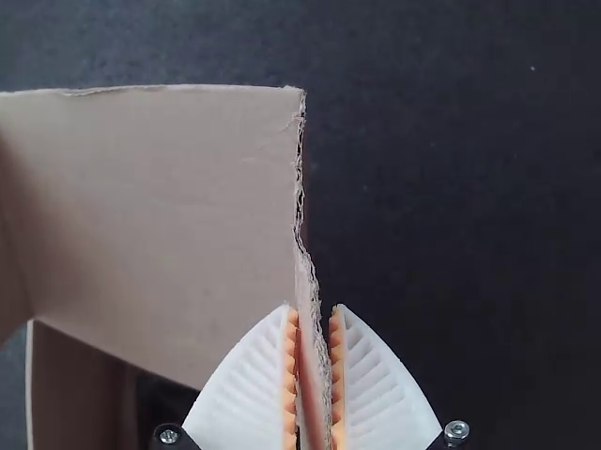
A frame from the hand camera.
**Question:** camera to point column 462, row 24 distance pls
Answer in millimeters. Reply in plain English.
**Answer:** In this image, the depth of point column 462, row 24 is roughly 271 mm.

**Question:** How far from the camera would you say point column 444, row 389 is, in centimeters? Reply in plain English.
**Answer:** Point column 444, row 389 lies at roughly 25.7 cm from the camera.

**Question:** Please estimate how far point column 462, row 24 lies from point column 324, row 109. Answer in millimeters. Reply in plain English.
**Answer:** The Euclidean distance from point column 462, row 24 to point column 324, row 109 measures 100 mm.

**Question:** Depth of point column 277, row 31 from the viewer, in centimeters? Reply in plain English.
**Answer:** Point column 277, row 31 appears at a camera distance of 31.1 cm.

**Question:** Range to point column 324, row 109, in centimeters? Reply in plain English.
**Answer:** The range from the camera to point column 324, row 109 is 29.4 cm.

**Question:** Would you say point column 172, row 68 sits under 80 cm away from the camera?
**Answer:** yes

